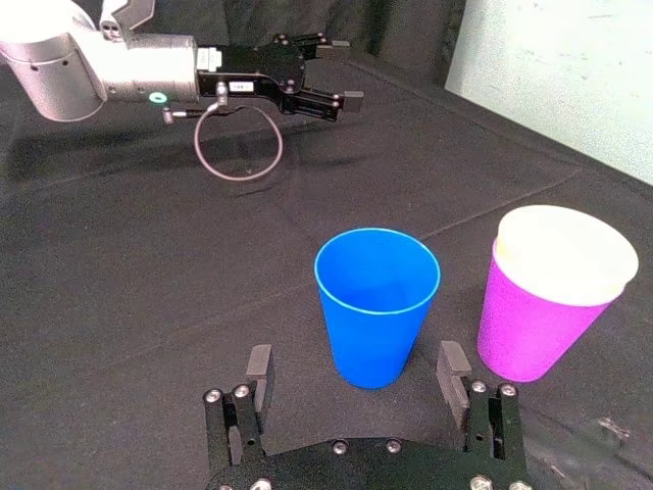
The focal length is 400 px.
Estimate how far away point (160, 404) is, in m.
0.235
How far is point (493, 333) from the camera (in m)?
0.230
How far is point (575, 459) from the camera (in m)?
0.209
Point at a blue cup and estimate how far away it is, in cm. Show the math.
Location: (378, 276)
Edge pixels: (368, 229), (399, 373)
Apparent size = √((399 - 368)² + (373 - 229)²) = 147 px
Real size ≈ 8.7 cm
Depth = focal length · real size / apparent size = 400 · 8.7 / 147 = 23.7 cm
